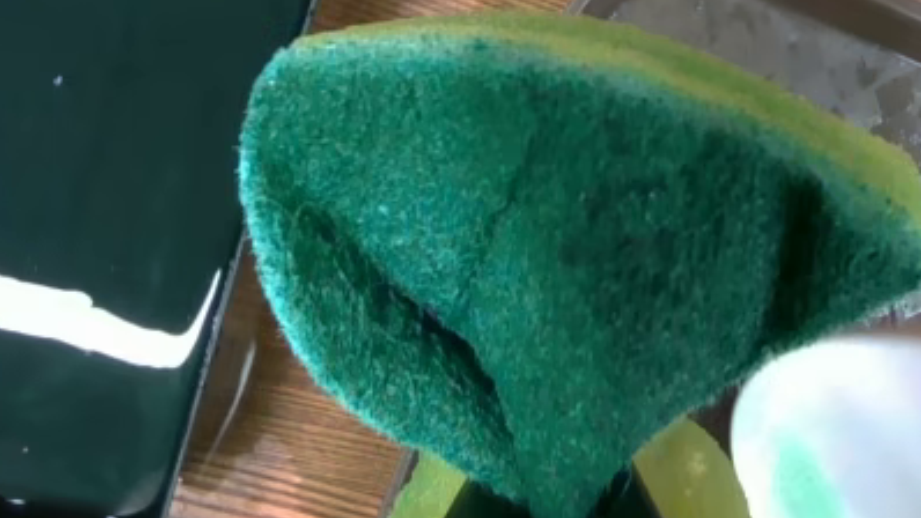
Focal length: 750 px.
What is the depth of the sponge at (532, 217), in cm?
7.3
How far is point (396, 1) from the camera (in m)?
0.218
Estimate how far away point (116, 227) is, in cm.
22.4
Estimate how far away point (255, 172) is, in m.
0.070
